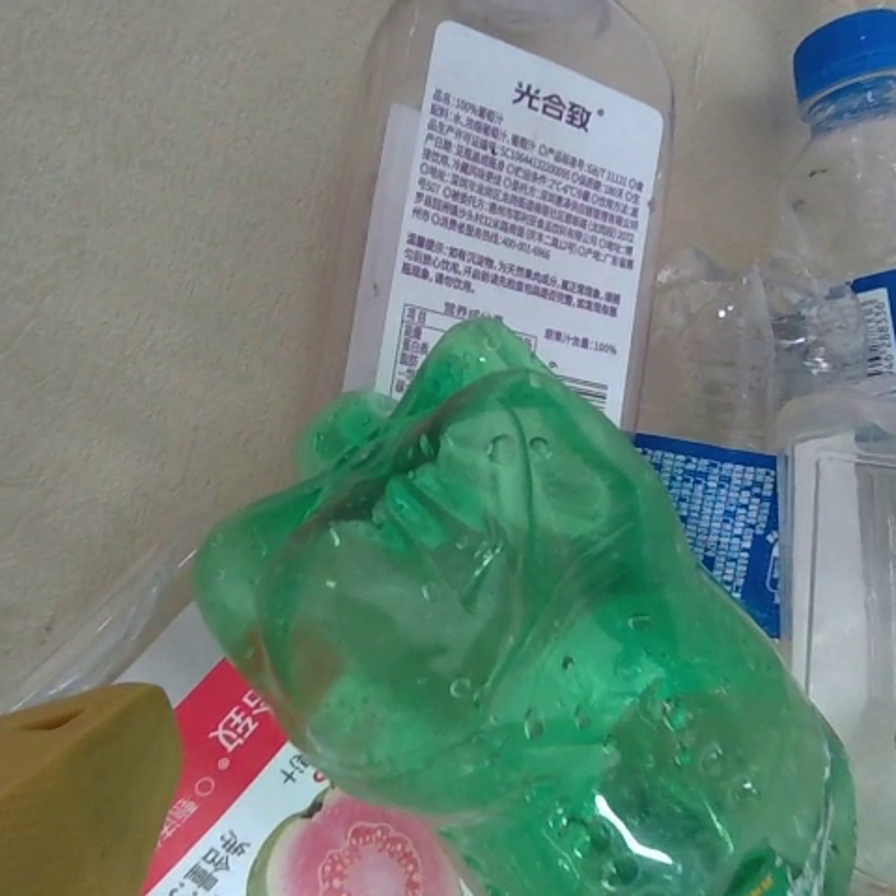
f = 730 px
Q1. In 'the crushed green bottle at (514, 616) is ___ the camera than the white-labelled bottle at (493, 206)', which phrase, farther from or closer to, would make the sentence right?
A1. closer to

Q2. When handing tools across in bottom-to-top image order, which of the crushed green bottle at (514, 616) or the white-labelled bottle at (493, 206) passes over first?
A2. the crushed green bottle

Q3. Which way, leftward or rightward in the camera's view, must the blue-capped bottle at (887, 206) be slid to knock into the crushed green bottle at (514, 616)?
A3. leftward

Q4. From the camera's view, which way would the blue-capped bottle at (887, 206) have to be slid to move it away from the gripper, left or right?
A4. right

Q5. In a depth visualization where nearer surfaces are drawn brighter, which would appear darker, the white-labelled bottle at (493, 206) or the crushed green bottle at (514, 616)?
A5. the white-labelled bottle

